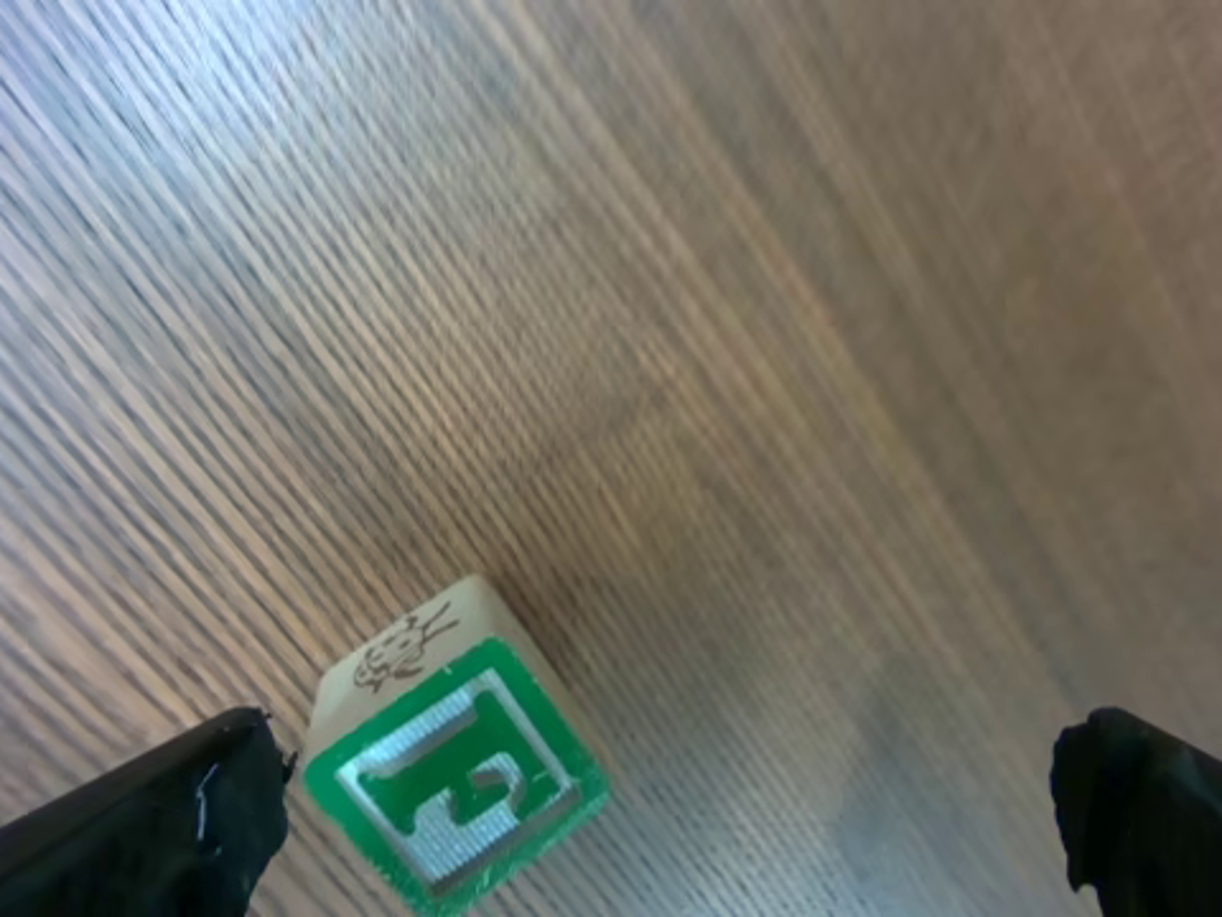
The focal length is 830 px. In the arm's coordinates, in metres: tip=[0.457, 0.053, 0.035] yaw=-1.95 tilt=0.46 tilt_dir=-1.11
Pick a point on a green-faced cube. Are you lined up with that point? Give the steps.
Green-faced cube: pixel (456, 778)
Where the gripper would land: (586, 628)
Offset right in the image ≈ -0.023 m
Offset up in the image ≈ -0.006 m
Image right, in the arm's axes = (cos(yaw), sin(yaw)) = (cos(-1.95), sin(-1.95)) = (-0.370, -0.929)
Image up, in the arm's axes = (-sin(yaw), cos(yaw)) = (0.929, -0.370)
Move = offset right × image right + offset up × image up = -0.023 × (-0.370, -0.929) + (-0.006) × (0.929, -0.370) = (0.003, 0.024) m
Target = tip + move = (0.457, 0.053) + (0.003, 0.024) = (0.460, 0.077) m
Distance to move = √(0.003² + 0.024²) = 0.024 m
Lined up (within 0.02 m)? 0.024 ≥ 0.02, so no
